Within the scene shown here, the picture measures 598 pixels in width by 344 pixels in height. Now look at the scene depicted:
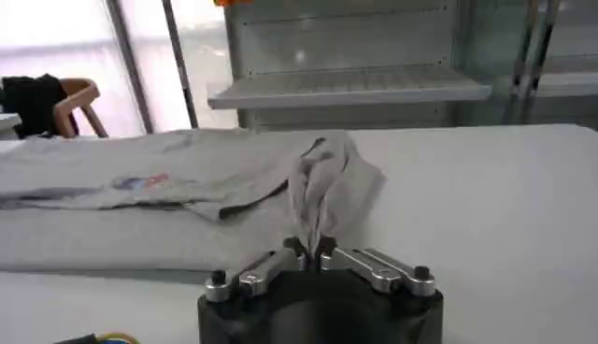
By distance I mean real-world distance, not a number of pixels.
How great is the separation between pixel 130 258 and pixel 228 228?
0.08 metres

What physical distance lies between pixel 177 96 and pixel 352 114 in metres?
1.00

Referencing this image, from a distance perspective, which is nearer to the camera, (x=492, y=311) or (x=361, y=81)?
(x=492, y=311)

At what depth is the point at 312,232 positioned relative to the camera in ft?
0.77

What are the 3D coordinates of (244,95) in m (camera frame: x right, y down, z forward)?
(-0.198, -0.279, 1.053)

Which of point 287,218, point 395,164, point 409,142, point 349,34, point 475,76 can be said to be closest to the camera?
point 287,218

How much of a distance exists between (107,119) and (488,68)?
1997mm

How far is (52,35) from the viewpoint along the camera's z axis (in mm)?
1692

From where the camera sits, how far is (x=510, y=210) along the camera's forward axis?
274mm

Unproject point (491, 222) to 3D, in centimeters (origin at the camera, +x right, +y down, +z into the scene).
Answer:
(16.2, 3.8, 26.2)

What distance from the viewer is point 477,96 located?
0.94 meters

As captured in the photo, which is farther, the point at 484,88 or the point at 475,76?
the point at 475,76

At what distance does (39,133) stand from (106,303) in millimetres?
1897

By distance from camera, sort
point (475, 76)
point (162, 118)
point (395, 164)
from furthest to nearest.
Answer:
point (162, 118) → point (475, 76) → point (395, 164)

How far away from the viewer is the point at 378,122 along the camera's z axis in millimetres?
1346

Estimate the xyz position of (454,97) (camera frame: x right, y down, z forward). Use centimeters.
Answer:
(46.6, -24.6, 94.2)

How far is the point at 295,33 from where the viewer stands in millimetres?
1261

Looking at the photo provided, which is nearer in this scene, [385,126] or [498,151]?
[498,151]

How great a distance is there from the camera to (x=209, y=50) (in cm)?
140.4

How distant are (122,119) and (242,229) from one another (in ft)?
6.41

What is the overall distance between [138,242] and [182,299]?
78 mm

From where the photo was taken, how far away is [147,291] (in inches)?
8.64

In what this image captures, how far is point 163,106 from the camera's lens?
5.754ft
